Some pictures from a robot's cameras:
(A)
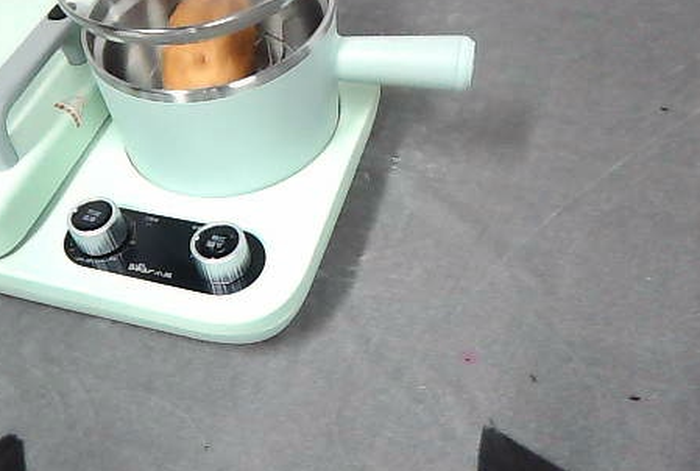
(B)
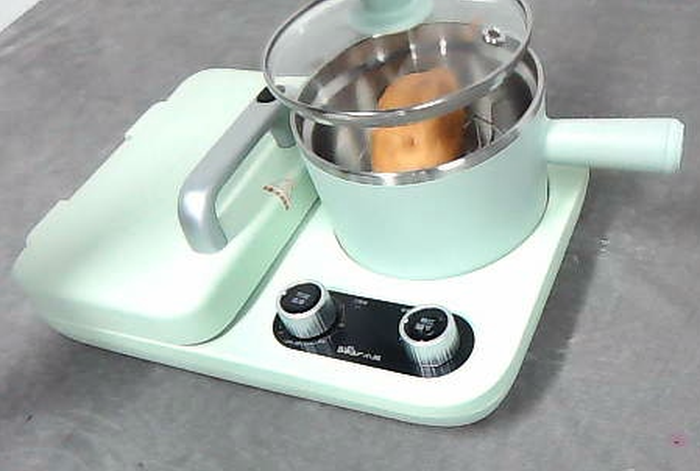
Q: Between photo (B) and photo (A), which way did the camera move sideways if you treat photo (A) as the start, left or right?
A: left
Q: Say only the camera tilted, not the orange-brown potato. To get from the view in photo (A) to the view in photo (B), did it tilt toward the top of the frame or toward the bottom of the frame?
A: toward the top of the frame
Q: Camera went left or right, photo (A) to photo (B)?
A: left
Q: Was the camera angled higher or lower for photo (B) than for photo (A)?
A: higher
